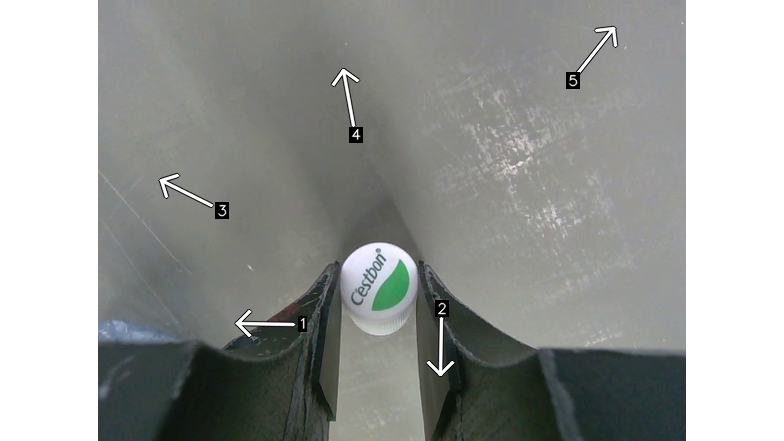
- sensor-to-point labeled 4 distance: 13 cm
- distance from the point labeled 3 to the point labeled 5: 18 cm
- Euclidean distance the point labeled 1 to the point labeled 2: 13 cm
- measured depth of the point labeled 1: 17 cm
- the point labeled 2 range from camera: 7 cm
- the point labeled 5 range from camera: 12 cm
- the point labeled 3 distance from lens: 15 cm
